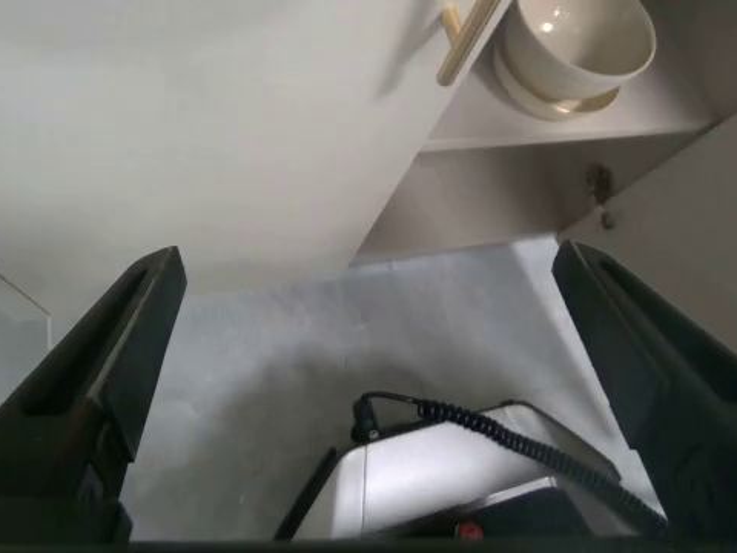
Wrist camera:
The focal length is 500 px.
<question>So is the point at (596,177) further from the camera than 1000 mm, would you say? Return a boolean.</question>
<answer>false</answer>
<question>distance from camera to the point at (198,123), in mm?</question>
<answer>Around 349 mm.</answer>
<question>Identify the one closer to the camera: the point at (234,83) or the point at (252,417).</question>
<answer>The point at (234,83) is the nearer one.</answer>
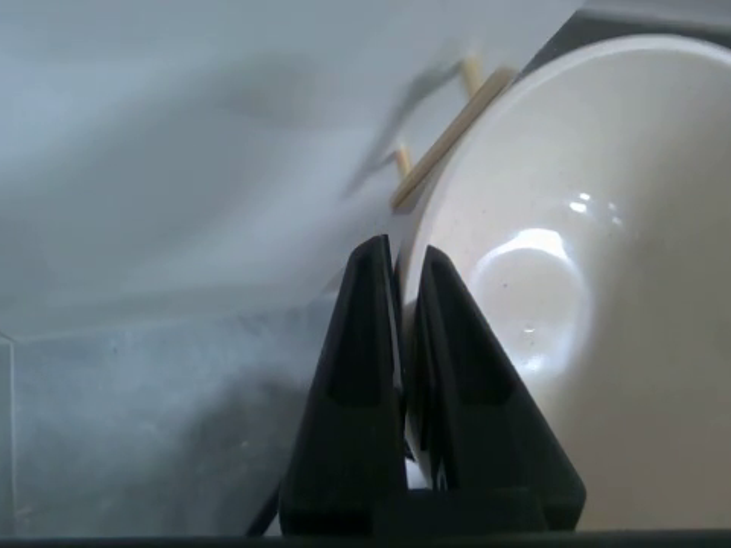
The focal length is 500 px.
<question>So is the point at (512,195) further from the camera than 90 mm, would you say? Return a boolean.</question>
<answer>true</answer>
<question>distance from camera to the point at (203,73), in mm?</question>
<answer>Around 244 mm.</answer>
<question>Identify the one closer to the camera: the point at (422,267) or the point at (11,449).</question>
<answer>The point at (422,267) is the nearer one.</answer>
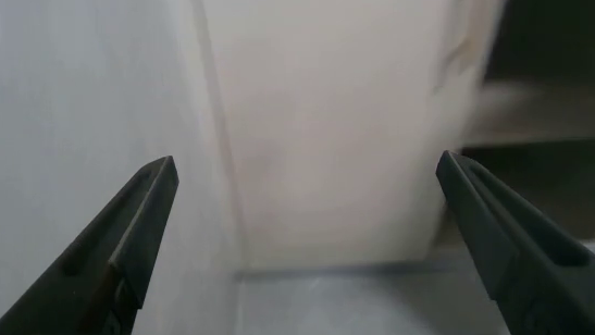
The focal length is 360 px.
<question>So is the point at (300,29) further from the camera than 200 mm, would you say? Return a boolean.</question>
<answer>true</answer>
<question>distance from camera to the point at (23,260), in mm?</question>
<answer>Around 175 mm.</answer>
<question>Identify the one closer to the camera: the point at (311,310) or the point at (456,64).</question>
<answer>The point at (456,64) is the nearer one.</answer>
